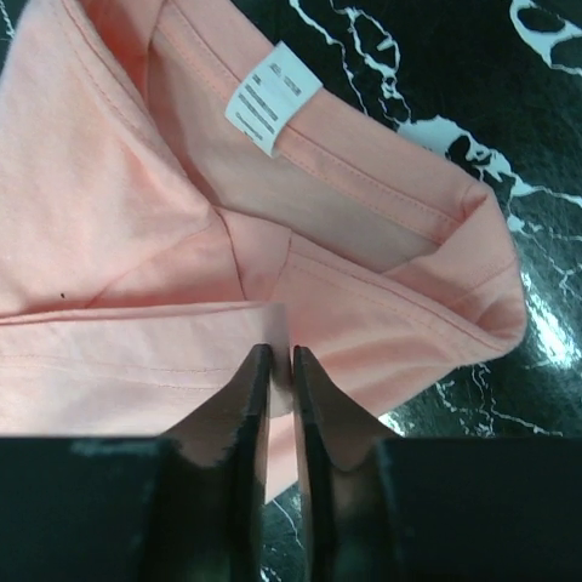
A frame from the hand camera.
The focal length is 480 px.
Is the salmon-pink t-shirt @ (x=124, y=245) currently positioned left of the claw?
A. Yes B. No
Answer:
A
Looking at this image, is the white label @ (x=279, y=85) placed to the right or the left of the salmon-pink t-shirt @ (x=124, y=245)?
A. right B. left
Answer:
A
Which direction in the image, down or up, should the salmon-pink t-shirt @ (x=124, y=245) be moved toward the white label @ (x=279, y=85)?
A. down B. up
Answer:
B
